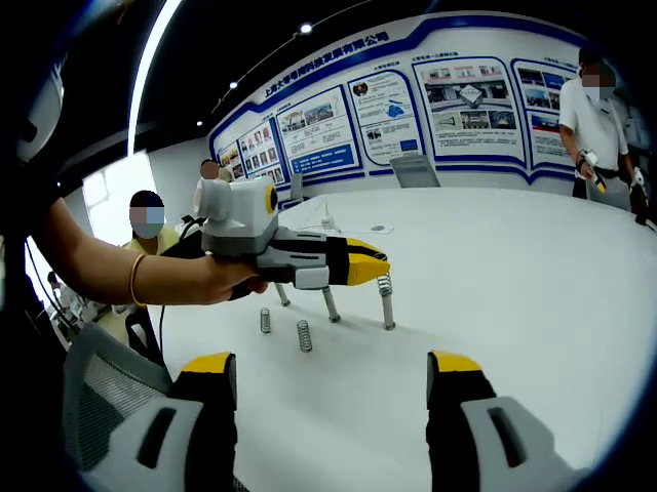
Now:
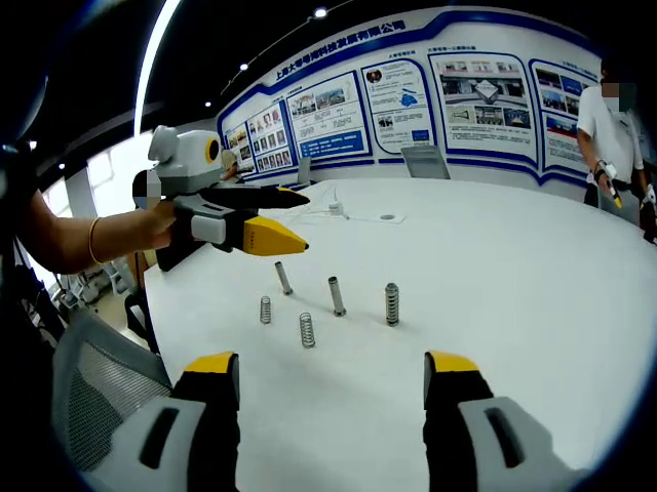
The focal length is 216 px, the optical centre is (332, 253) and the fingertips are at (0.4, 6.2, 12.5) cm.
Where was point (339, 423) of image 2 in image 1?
[338, 421]
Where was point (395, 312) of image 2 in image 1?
[390, 316]
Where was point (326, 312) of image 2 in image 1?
[323, 319]
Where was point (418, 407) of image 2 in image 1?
[420, 407]
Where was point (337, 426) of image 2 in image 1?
[336, 424]
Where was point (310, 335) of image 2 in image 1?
[308, 341]
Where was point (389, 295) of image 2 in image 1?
[385, 301]
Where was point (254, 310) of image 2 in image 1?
[254, 321]
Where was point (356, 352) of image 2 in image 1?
[353, 354]
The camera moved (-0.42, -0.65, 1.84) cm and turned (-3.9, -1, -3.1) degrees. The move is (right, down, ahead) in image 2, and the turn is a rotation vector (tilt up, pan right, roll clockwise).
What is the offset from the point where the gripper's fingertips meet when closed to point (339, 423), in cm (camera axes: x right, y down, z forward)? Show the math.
In image 1: (338, 421)
Lens distortion: too large to triangulate
Depth ≈ 15.2 cm
Right of the camera ≈ 0.6 cm
Down from the camera ≈ 15.5 cm
From the fingertips = (right, down, depth) − fingertips = (0.6, 15.5, 15.2) − (0.4, 6.2, 12.5) = (0.2, 9.3, 2.7) cm
Between the fingers? no
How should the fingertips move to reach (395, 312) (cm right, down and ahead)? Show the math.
In image 1: (390, 316)
Lens distortion: small
With the camera's turn undone = (390, 316) rotated by (3.9, 1, 3.1) degrees = (390, 304)
Shift in y = 304 − 312 = -8 px, too small to triangulate
Depth ≈ 23.9 cm
Right of the camera ≈ 7.4 cm
Down from the camera ≈ 6.8 cm
From the fingertips = (right, down, depth) − fingertips = (7.4, 6.8, 23.9) − (0.4, 6.2, 12.5) = (7.0, 0.6, 11.4) cm
Between the fingers? no
